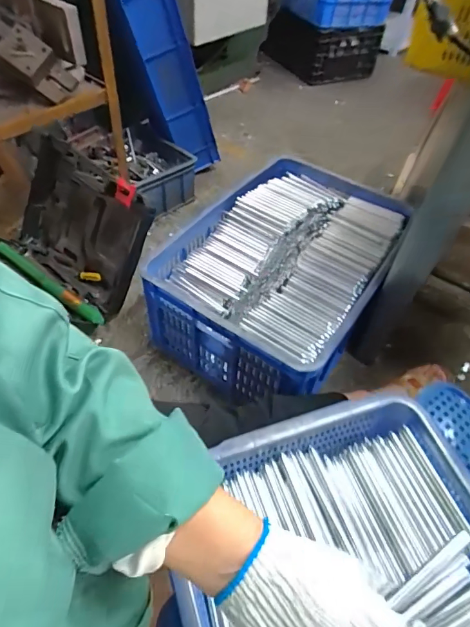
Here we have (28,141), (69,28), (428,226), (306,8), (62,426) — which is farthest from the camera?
(306,8)

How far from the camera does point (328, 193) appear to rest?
1096mm

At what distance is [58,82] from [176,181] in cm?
45.9

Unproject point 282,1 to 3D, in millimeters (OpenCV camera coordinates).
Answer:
(228, -1482, 1957)

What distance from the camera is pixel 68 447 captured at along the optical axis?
10.45 inches

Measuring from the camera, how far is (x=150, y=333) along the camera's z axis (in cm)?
99.1

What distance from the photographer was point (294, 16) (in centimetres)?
186.9

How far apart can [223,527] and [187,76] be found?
126.1cm

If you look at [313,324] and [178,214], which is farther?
[178,214]

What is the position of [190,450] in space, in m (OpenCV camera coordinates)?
(-0.031, 0.095, 0.287)

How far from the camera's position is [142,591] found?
0.332 metres

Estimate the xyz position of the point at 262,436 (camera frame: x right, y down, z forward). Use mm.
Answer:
(32, 146, 489)

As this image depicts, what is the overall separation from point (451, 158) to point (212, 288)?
0.496 m

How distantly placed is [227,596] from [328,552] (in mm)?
71

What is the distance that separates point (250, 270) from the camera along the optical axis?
915 millimetres

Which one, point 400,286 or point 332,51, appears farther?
point 332,51

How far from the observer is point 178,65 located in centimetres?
119.2

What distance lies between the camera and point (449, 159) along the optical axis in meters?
0.672

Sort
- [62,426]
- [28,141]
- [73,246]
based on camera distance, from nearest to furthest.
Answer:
[62,426] → [73,246] → [28,141]

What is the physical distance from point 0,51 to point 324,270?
77.8 cm

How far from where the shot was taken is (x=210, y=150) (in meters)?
1.383

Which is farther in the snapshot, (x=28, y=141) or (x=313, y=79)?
(x=313, y=79)

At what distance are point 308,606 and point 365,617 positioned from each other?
3.3cm
